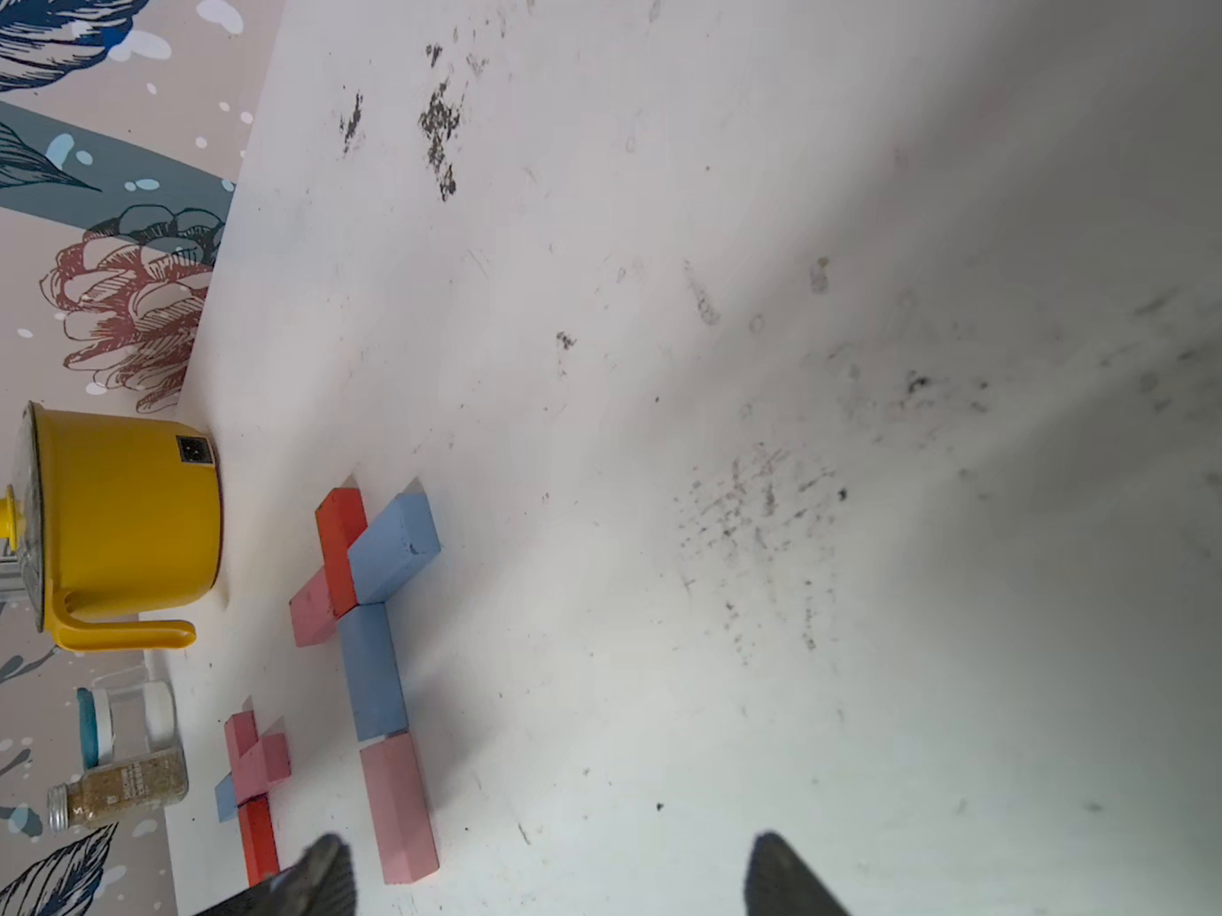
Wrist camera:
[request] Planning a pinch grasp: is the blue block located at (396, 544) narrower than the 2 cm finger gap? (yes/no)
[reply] No
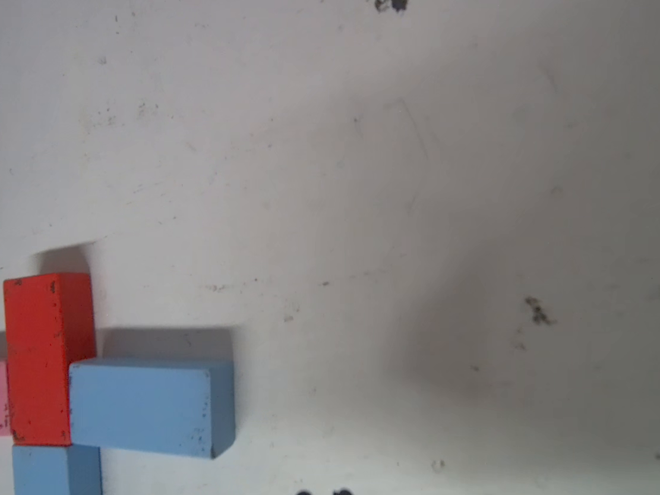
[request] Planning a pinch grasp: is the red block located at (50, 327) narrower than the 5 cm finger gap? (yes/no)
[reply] Yes
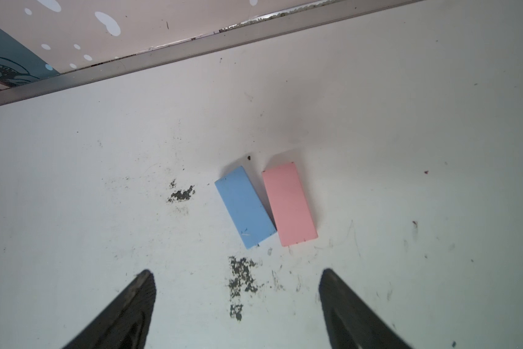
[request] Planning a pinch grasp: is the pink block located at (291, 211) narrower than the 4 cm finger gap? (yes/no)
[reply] Yes
